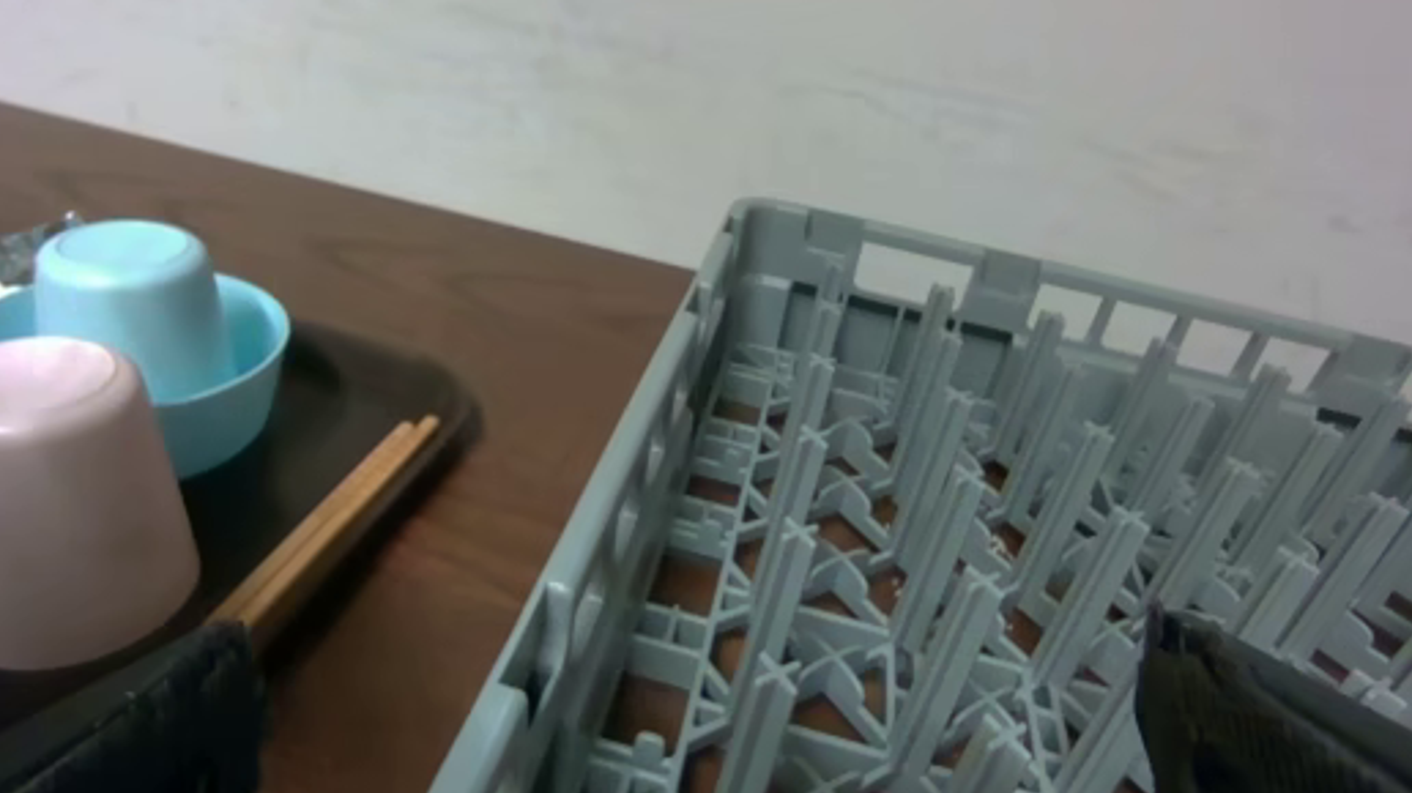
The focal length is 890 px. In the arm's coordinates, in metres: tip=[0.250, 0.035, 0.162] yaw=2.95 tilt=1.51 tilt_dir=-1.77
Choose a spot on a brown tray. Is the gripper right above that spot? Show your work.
Brown tray: pixel (357, 386)
Spot straight below the gripper: below the image
Gap right in the image ≈ -0.140 m
Gap up in the image ≈ 0.308 m
Image right, in the arm's axes = (cos(yaw), sin(yaw)) = (cos(2.95), sin(2.95)) = (-0.982, 0.190)
Image up, in the arm's axes = (-sin(yaw), cos(yaw)) = (-0.190, -0.982)
Move = gap right × image right + gap up × image up = -0.140 × (-0.982, 0.190) + 0.308 × (-0.190, -0.982) = (0.079, -0.329) m
Target = tip + move = (0.250, 0.035) + (0.079, -0.329) = (0.329, -0.294) m
Distance to move = √(0.079² + (-0.329)²) = 0.338 m
Lined up (within 0.02 m)? 0.338 ≥ 0.02, so no
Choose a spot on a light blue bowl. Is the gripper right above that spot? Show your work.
Light blue bowl: pixel (212, 425)
Spot straight below the gripper: below the image
Gap right in the image ≈ -0.166 m
Gap up in the image ≈ 0.221 m
Image right, in the arm's axes = (cos(yaw), sin(yaw)) = (cos(2.95), sin(2.95)) = (-0.982, 0.190)
Image up, in the arm's axes = (-sin(yaw), cos(yaw)) = (-0.190, -0.982)
Move = gap right × image right + gap up × image up = -0.166 × (-0.982, 0.190) + 0.221 × (-0.190, -0.982) = (0.121, -0.249) m
Target = tip + move = (0.250, 0.035) + (0.121, -0.249) = (0.371, -0.214) m
Distance to move = √(0.121² + (-0.249)²) = 0.277 m
Lined up (within 0.02 m)? 0.277 ≥ 0.02, so no
